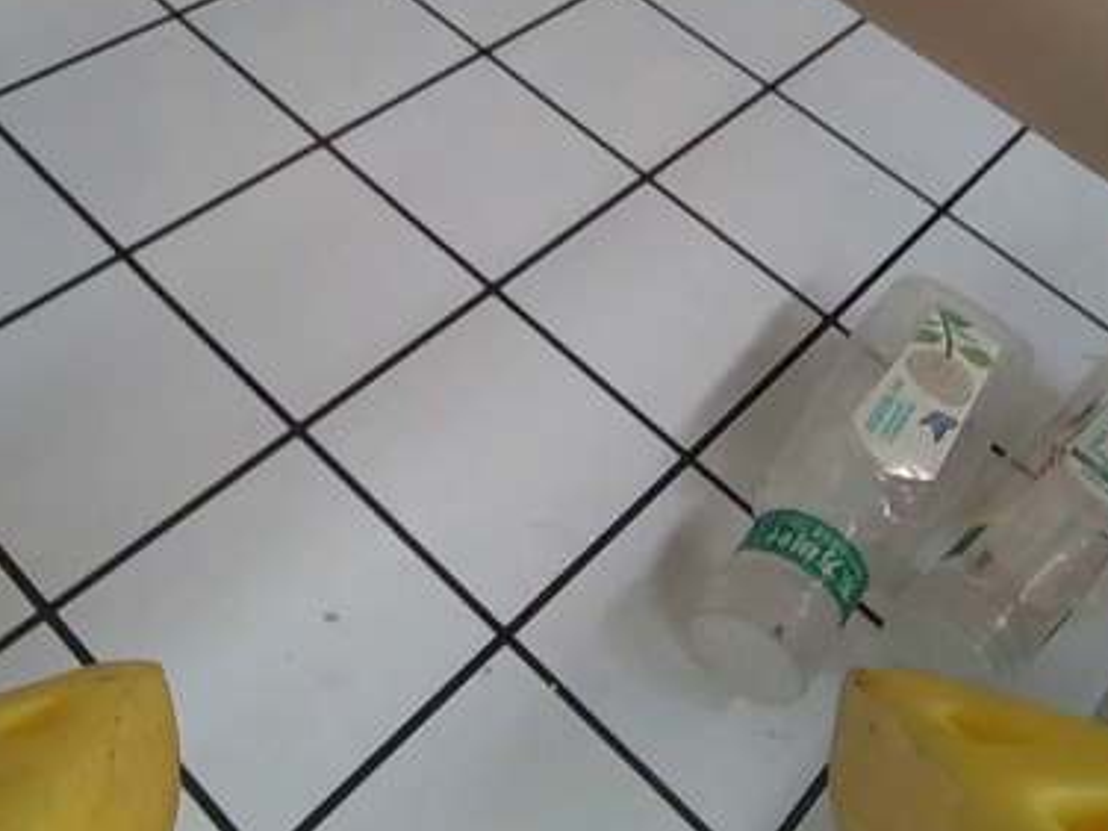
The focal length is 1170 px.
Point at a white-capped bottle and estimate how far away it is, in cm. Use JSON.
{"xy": [894, 437], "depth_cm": 37.4}
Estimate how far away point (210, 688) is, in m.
0.35
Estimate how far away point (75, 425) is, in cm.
39.1
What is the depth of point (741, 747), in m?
0.36
